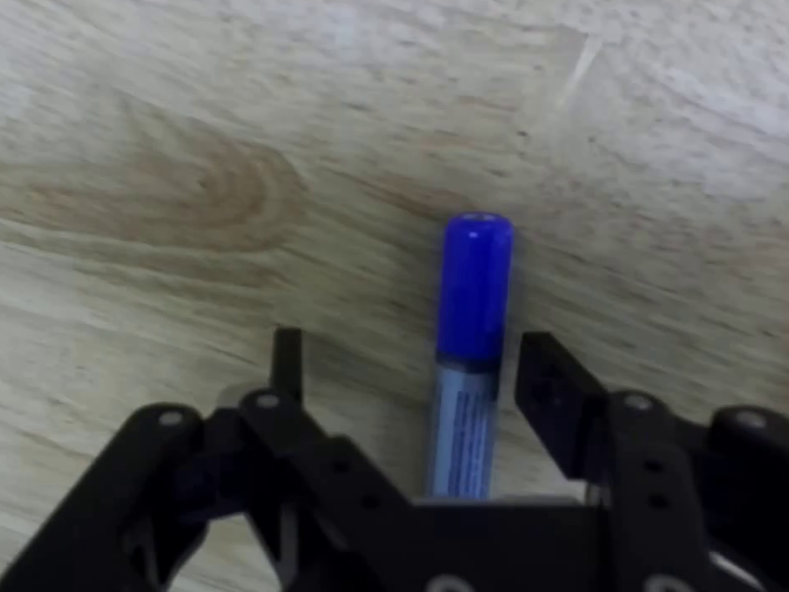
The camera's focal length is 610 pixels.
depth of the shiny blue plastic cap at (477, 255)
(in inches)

~6.0 inches

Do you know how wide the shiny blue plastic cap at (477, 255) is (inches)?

~0.7 inches

